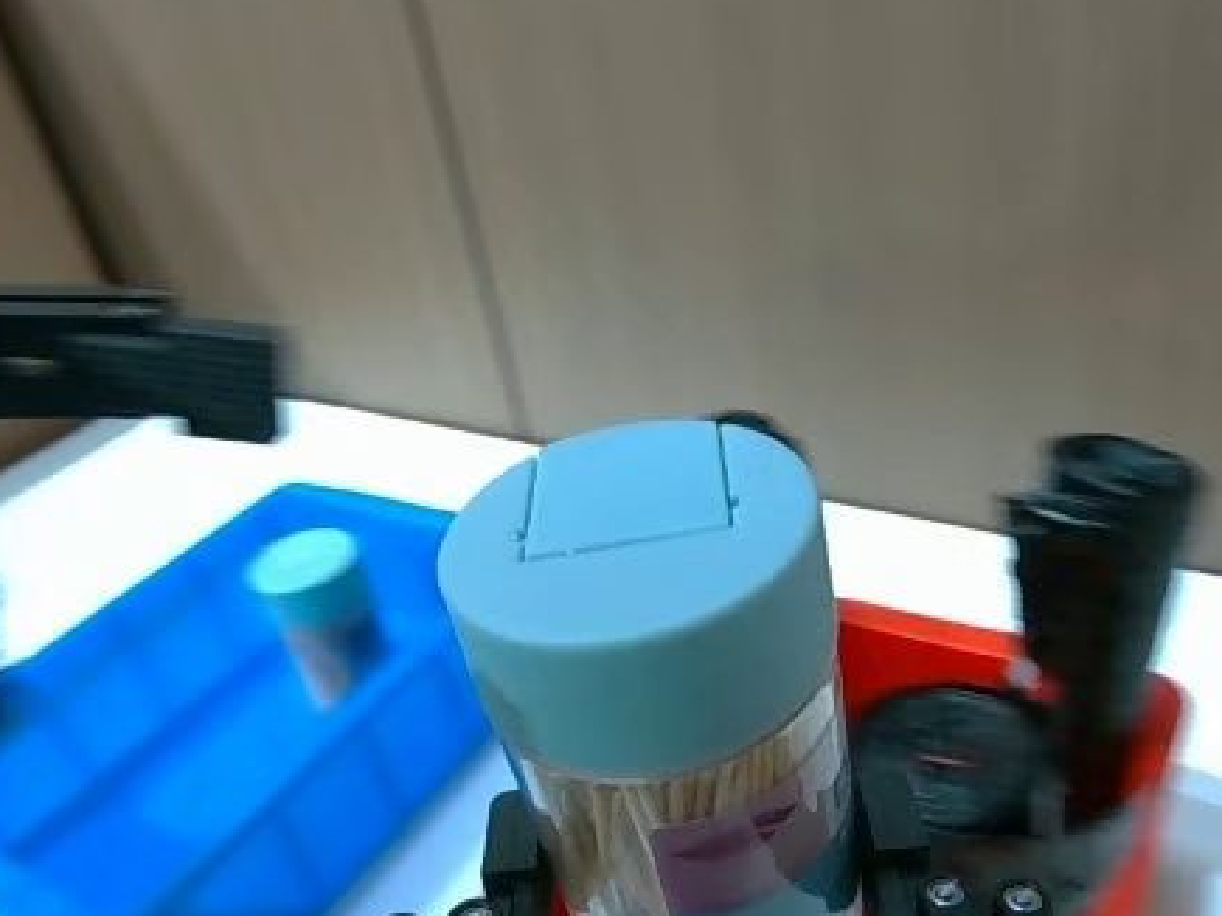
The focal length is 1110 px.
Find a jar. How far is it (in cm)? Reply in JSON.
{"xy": [658, 731], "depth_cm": 11.6}
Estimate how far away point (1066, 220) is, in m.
0.48
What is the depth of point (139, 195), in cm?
83.6
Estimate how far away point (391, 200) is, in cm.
69.6
